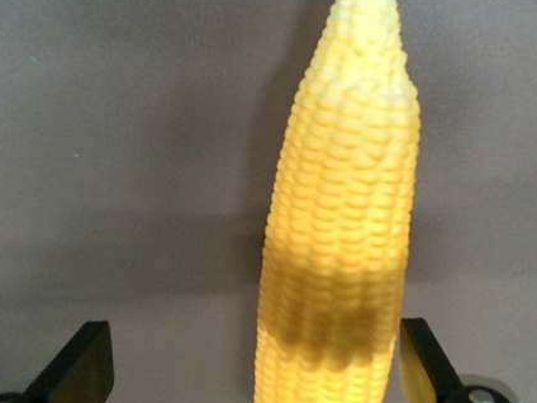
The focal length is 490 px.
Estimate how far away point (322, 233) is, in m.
0.14
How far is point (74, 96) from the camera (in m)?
0.16
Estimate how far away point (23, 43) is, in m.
0.16
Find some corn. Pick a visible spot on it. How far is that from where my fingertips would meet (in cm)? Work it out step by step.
Where the fingertips would meet: pixel (257, 327), depth ~ 16.4 cm
Corn: pixel (338, 223), depth ~ 13.5 cm
Ahead = object depth - fingertip depth = 13.5 - 16.4 = -2.9 cm
Right of the fingertips ~ 2.4 cm
Down from the fingertips ~ -3.9 cm
Straight-line distance = sqrt(ahead**2 + right**2 + down**2) = sqrt((-2.9)**2 + 2.4**2 + (-3.9)**2) = 5.4 cm
